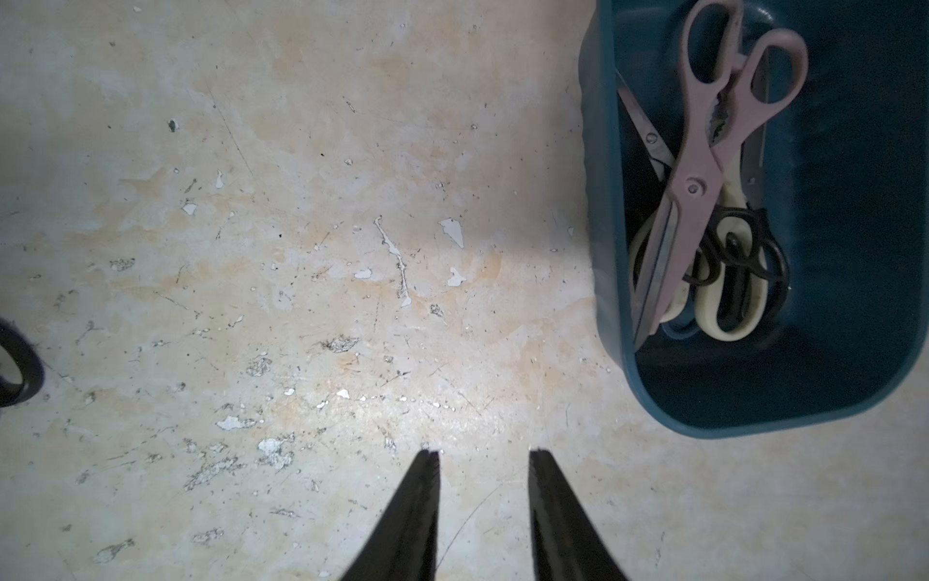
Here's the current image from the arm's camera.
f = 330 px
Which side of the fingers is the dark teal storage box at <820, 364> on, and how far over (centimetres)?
It comes to 21 centimetres right.
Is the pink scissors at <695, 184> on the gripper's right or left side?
Right, I think.
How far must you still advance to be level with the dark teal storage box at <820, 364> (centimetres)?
Roughly 9 centimetres ahead of the tips.
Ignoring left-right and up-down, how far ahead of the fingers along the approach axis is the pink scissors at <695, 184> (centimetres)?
12 centimetres.
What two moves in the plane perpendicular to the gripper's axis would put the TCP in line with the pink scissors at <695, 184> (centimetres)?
Move the gripper 12 centimetres right and 5 centimetres up.
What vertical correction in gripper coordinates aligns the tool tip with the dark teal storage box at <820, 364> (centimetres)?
Move the gripper 4 centimetres down.
